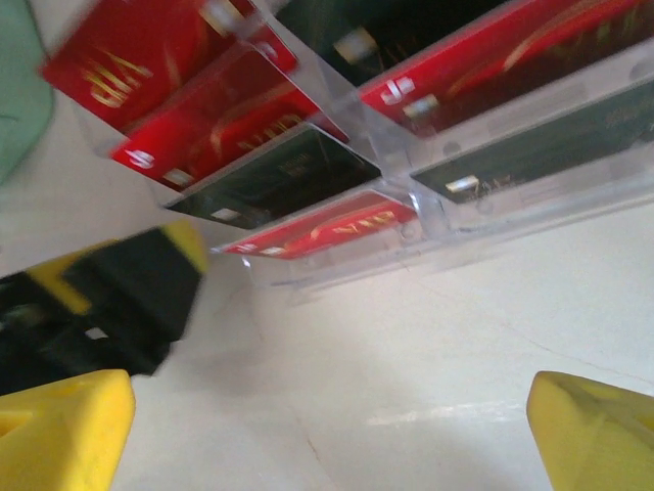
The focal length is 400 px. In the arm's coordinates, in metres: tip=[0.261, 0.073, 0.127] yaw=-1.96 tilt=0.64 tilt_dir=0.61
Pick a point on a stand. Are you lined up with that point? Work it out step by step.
Stand: pixel (511, 220)
Where the gripper would land if lowered vertically: (456, 289)
Gap right in the image ≈ 0.022 m
Gap up in the image ≈ 0.034 m
Image right, in the arm's axes = (cos(yaw), sin(yaw)) = (cos(-1.96), sin(-1.96)) = (-0.379, -0.925)
Image up, in the arm's axes = (-sin(yaw), cos(yaw)) = (0.925, -0.379)
Move = gap right × image right + gap up × image up = 0.022 × (-0.379, -0.925) + 0.034 × (0.925, -0.379) = (0.023, -0.033) m
Goal = tip + move = (0.261, 0.073) + (0.023, -0.033) = (0.284, 0.040) m
Distance to move = √(0.023² + (-0.033)²) = 0.040 m
Lined up (within 0.02 m)? 0.040 ≥ 0.02, so no
